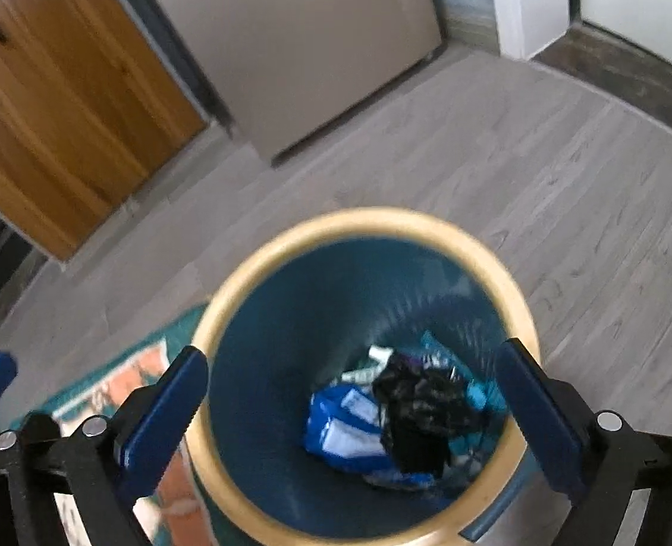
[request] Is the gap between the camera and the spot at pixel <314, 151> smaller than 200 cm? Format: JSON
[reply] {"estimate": true}
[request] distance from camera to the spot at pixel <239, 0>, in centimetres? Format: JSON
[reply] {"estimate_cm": 50.2}
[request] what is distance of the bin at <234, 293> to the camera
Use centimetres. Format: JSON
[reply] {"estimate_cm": 29.9}
